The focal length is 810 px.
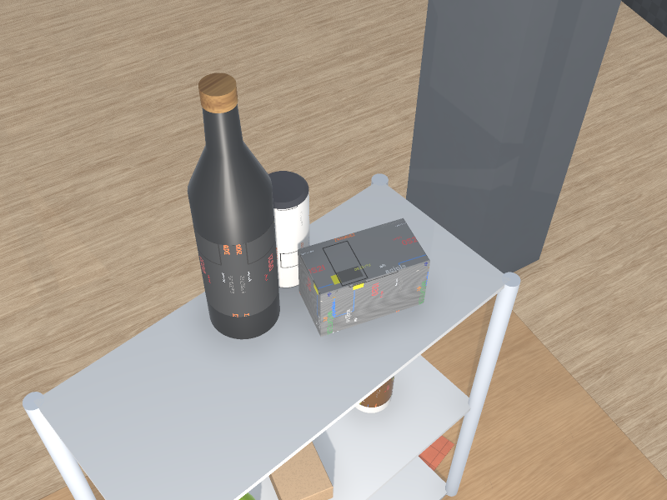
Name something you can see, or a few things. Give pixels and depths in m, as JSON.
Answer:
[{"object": "box", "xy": [362, 276], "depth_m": 0.807}, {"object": "bottle", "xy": [233, 220], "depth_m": 0.705}]

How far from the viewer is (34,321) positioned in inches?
96.96

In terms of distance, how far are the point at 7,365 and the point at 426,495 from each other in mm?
1526

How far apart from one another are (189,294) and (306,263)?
1.776 meters

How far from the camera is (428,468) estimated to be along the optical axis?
1336 millimetres

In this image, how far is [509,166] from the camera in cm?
215.2

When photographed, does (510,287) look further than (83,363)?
No

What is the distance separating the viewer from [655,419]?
7.435ft

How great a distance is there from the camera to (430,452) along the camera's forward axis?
53.61 inches

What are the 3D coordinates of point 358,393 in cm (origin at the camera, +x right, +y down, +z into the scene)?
(2.4, 14.3, 80.2)

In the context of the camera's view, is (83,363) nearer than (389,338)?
No

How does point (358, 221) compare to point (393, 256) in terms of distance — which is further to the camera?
point (358, 221)

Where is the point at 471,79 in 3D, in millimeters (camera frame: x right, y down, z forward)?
(353, -436, 2064)

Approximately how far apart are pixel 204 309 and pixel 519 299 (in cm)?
182.3

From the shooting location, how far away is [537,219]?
2.445m

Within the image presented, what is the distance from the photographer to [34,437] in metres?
2.210

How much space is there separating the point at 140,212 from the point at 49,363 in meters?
0.633

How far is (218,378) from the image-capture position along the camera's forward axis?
81.2 cm
